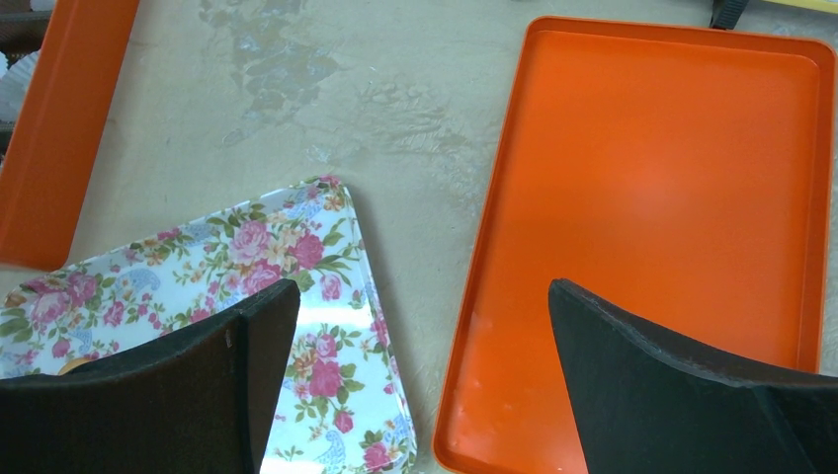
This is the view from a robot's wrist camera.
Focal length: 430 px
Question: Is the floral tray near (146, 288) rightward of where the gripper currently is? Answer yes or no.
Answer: No

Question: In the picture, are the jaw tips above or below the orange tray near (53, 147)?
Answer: Below

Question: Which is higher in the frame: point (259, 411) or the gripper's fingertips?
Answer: The gripper's fingertips

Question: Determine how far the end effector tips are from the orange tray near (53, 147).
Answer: 35.9 cm

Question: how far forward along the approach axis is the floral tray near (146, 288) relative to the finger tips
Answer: 9.6 cm

